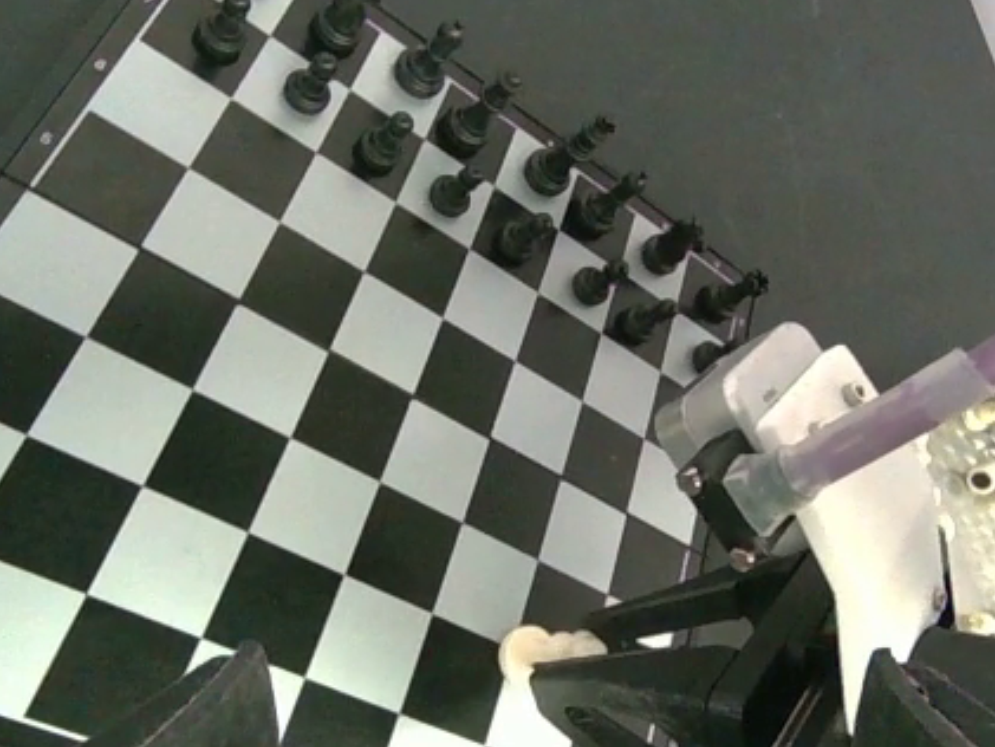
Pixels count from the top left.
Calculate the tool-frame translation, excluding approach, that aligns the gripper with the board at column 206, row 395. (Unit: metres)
left 0.108 metres and down 0.047 metres
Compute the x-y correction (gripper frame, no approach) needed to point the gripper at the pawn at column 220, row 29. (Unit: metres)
left 0.115 metres and up 0.048 metres
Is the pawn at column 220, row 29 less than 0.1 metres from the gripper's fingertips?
nope
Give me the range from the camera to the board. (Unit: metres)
0.270 metres
